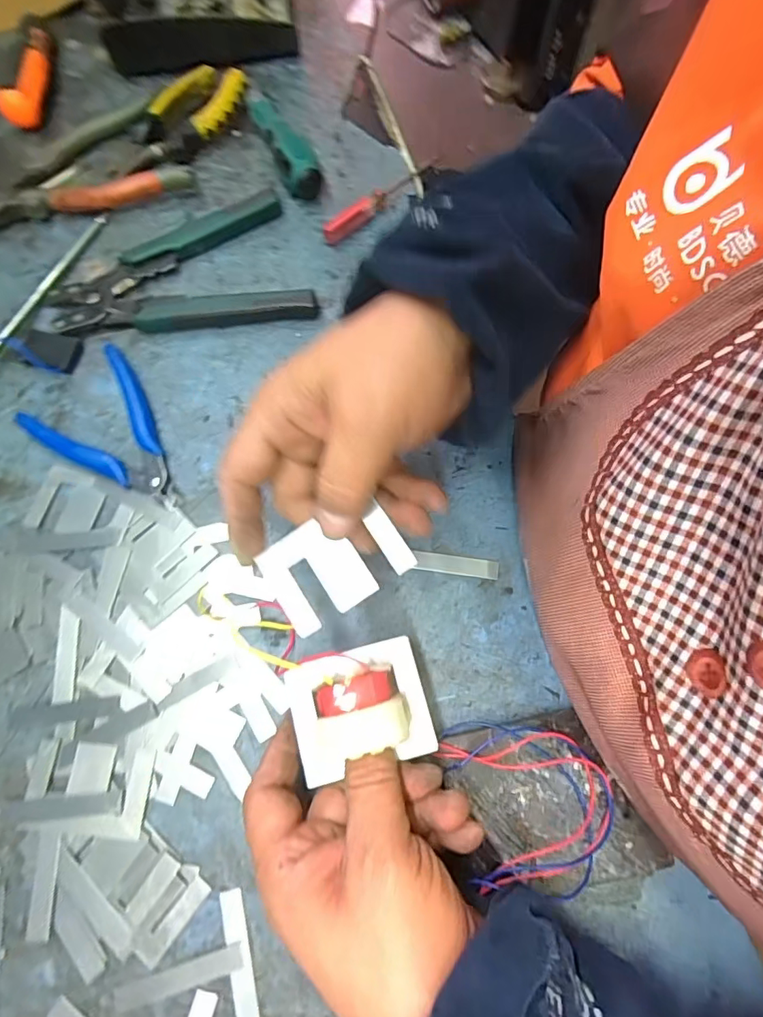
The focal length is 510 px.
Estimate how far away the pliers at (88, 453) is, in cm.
33.4
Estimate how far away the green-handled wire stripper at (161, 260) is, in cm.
37.0
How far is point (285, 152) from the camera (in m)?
0.385
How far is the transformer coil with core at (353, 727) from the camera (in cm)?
25.1
